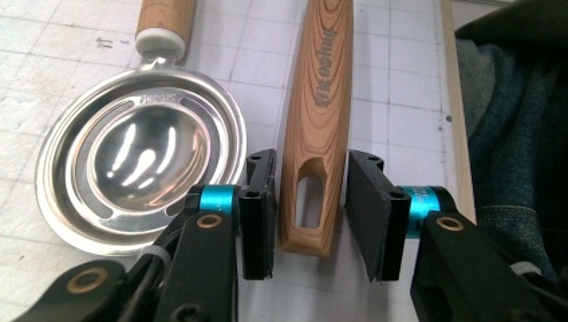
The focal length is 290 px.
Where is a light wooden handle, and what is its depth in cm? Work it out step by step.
Pixel: (166, 15)
Edges: (139, 23), (189, 29)
Size in pixels = √((189 − 139)² + (29 − 23)²) = 50 px
Actual size ≈ 2.0 cm
Depth = focal length × actual size / size in pixels = 290 × 2.0 / 50 = 11.6 cm
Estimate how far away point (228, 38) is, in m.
0.141
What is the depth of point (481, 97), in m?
0.245
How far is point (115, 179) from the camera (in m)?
0.103
